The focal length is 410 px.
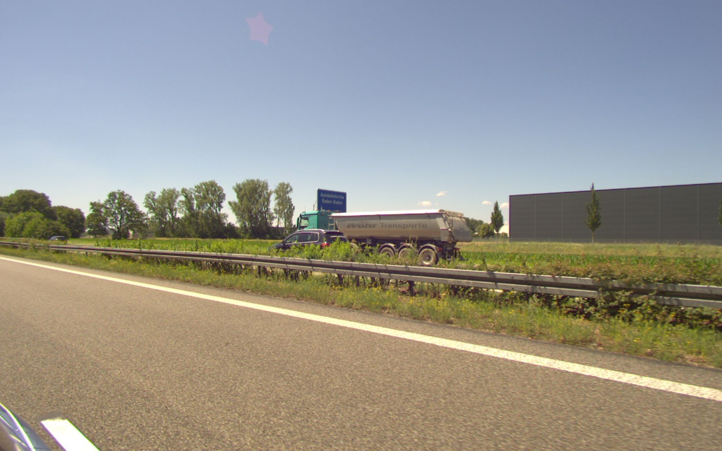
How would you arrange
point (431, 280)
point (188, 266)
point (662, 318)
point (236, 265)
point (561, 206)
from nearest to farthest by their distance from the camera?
point (662, 318), point (431, 280), point (236, 265), point (188, 266), point (561, 206)

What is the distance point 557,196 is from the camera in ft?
246

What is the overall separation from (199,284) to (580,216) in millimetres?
74542

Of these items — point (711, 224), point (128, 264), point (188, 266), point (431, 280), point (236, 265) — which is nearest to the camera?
point (431, 280)

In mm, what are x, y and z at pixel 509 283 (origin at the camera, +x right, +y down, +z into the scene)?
(2602, 988, 7330)

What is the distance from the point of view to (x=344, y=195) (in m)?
41.3

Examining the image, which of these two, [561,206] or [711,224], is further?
[561,206]

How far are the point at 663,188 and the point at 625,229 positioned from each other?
7880 millimetres

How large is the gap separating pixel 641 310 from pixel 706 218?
72917 millimetres

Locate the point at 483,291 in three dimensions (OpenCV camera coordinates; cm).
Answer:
(236, 124, 805)

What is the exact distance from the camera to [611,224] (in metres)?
69.7

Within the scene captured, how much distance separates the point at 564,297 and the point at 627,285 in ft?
3.97

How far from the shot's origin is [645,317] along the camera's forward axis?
19.9 ft

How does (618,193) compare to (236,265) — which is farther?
(618,193)

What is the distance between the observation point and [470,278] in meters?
7.93

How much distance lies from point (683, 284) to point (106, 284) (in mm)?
13424

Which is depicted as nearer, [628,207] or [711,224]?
[711,224]

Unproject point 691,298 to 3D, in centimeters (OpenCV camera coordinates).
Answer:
(452, 97, 579)

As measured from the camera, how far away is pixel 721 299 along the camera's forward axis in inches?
221

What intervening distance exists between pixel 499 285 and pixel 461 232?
13.6 meters

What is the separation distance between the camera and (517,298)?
8.67m

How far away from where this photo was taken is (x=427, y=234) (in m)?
22.0

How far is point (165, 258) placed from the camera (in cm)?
1575
